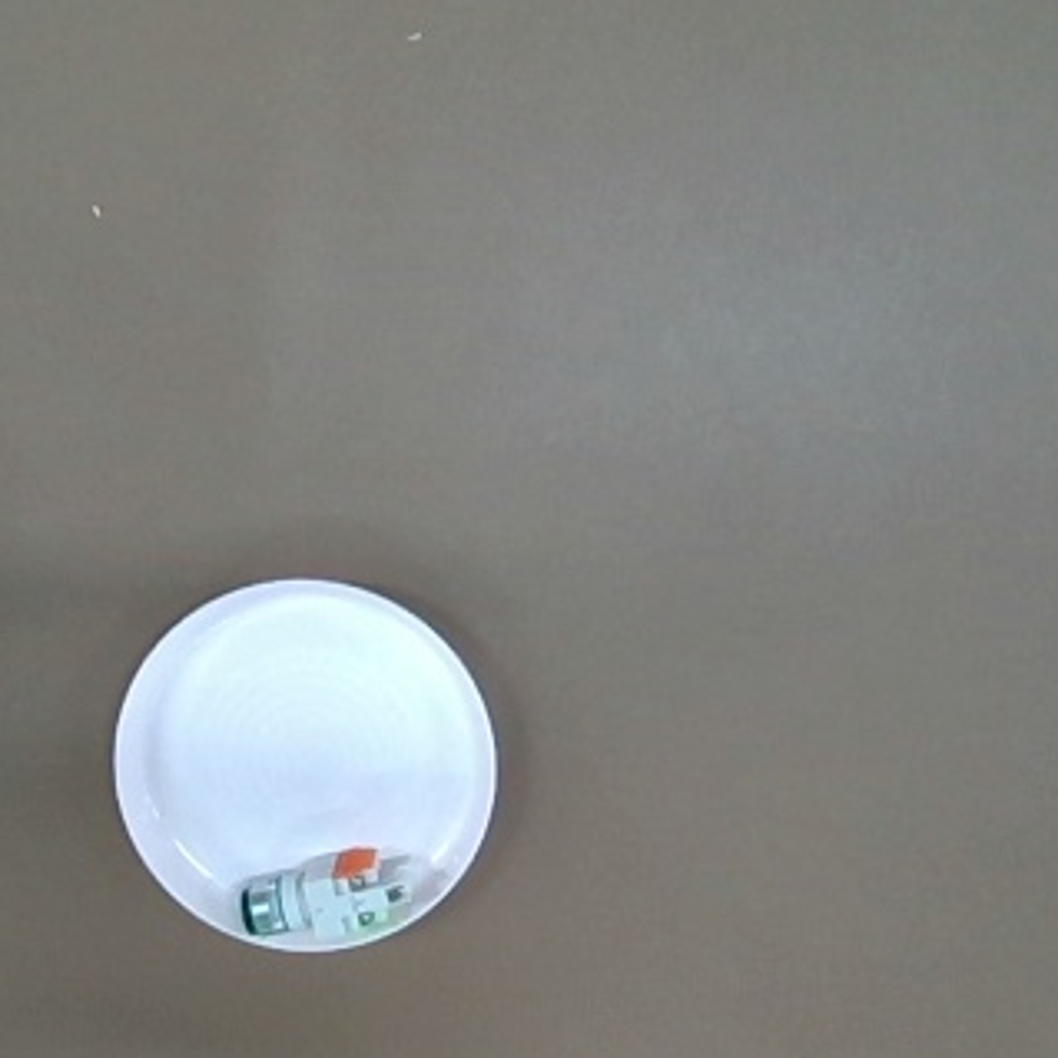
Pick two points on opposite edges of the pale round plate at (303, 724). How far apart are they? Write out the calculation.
Actual size ≈ 18.4 cm
Opposite edges: (117, 766), (495, 766)
Apparent size = 495 - 117 = 378 px
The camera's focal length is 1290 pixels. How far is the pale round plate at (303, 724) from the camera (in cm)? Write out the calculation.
Depth = focal length · actual size / apparent size = 1290 · 18.4 / 378 = 62.8 cm
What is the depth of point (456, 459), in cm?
61.2
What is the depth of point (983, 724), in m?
0.625
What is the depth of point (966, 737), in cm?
62.6
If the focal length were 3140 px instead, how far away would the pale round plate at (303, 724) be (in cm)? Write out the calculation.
Depth = focal length · actual size / apparent size = 3140 · 18.4 / 378 = 152.8 cm
